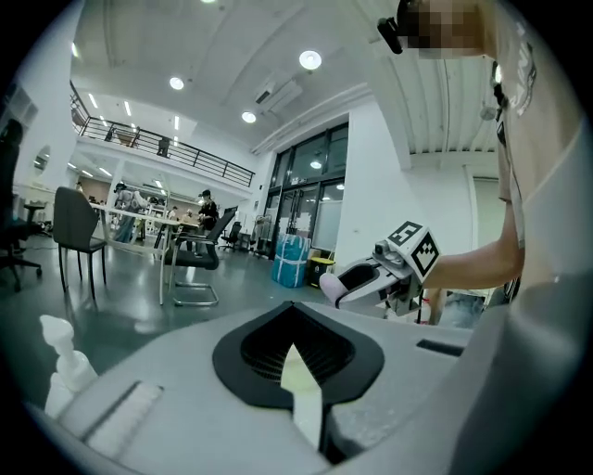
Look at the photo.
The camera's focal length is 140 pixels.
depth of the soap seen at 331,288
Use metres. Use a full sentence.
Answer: Looking through the camera, the soap seen at 331,288 is about 0.217 metres away.
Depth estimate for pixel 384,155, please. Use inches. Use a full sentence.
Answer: From the lens, pixel 384,155 is about 90.0 inches away.
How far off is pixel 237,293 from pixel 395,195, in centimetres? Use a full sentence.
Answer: The distance from pixel 395,195 to pixel 237,293 is 297.3 centimetres.
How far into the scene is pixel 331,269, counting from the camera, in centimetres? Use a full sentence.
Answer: Looking through the camera, pixel 331,269 is about 262.4 centimetres away.
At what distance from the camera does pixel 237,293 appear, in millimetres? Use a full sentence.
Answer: Pixel 237,293 is at a depth of 1708 millimetres.
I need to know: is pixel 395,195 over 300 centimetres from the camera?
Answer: No
